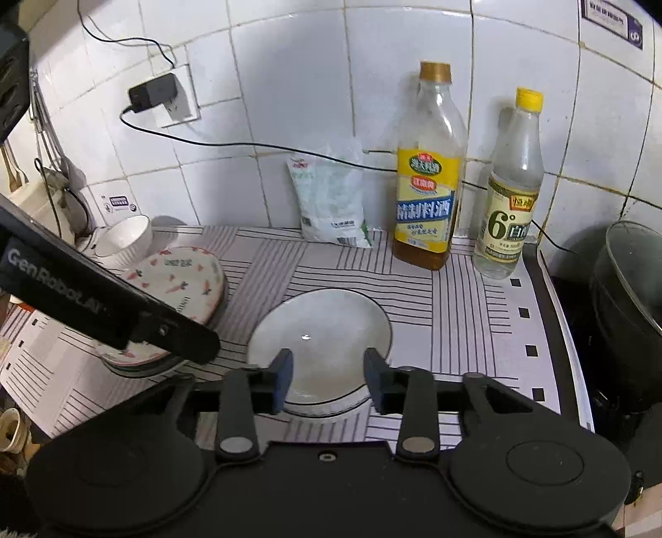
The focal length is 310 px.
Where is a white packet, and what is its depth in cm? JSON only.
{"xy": [329, 193], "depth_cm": 40.3}
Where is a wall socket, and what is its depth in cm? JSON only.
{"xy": [182, 109], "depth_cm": 38.8}
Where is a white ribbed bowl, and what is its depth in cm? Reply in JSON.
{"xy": [125, 255], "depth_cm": 43.9}
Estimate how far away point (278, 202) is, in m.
0.496
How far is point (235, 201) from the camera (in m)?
0.512
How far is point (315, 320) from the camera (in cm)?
28.8
